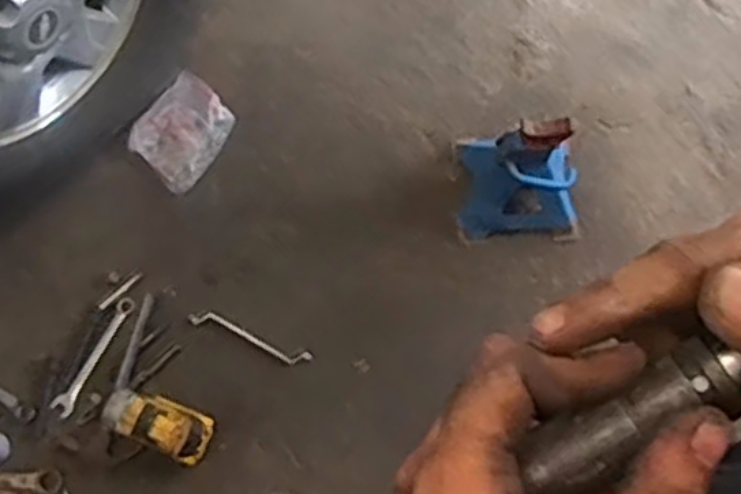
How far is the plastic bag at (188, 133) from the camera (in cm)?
153.8
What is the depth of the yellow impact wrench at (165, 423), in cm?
128.0
